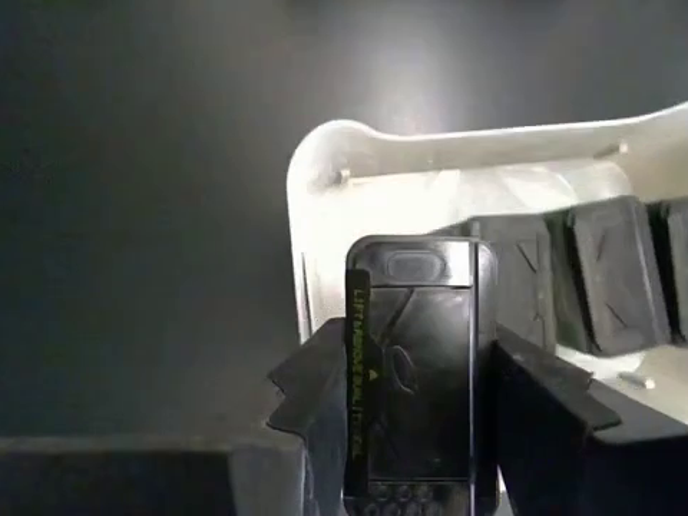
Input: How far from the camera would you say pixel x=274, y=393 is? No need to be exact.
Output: Approx. 70 mm
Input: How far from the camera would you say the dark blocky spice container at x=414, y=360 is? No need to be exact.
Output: Approx. 90 mm
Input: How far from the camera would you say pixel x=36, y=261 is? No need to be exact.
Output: Approx. 245 mm
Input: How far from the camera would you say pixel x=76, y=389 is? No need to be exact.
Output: Approx. 244 mm
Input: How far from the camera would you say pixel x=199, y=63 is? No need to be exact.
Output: Approx. 252 mm
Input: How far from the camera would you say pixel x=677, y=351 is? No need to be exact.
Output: Approx. 237 mm
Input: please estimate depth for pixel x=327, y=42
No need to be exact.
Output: Approx. 256 mm
